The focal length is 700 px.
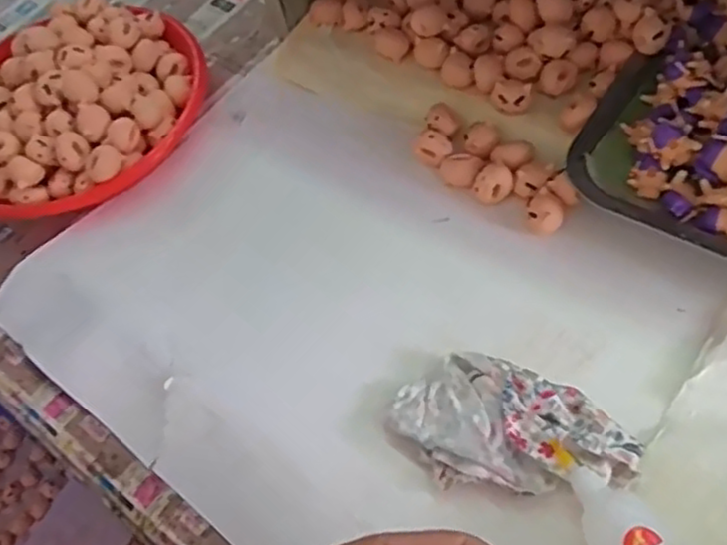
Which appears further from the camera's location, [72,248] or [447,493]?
[72,248]

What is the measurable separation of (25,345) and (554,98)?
1.409 ft

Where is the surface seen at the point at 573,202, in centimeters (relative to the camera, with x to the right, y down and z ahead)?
(14.6, -4.8, 48.2)

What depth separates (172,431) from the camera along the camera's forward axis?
0.450 meters

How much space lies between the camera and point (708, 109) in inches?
17.71

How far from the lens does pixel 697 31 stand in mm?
513

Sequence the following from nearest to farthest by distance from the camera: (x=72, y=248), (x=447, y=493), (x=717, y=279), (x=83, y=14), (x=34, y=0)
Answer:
(x=447, y=493)
(x=717, y=279)
(x=72, y=248)
(x=83, y=14)
(x=34, y=0)

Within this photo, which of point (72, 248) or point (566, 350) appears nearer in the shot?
point (566, 350)

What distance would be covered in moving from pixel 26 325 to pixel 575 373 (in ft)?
1.267

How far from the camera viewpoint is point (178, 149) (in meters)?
0.574

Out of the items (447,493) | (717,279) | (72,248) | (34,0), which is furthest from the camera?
(34,0)

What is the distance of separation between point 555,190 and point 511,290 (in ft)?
0.258

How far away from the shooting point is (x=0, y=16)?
2.413 feet

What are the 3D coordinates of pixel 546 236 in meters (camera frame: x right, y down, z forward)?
(0.127, -0.025, 0.480)

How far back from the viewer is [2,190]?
574 mm

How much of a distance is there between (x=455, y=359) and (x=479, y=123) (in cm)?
19.2

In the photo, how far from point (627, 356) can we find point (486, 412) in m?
0.099

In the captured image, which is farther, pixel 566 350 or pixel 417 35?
pixel 417 35

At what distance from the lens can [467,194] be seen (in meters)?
0.504

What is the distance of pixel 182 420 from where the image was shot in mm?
452

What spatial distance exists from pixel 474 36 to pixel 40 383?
417 millimetres

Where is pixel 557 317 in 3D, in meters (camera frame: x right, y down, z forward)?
(0.126, 0.029, 0.451)

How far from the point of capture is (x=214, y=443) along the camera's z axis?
45.1 centimetres
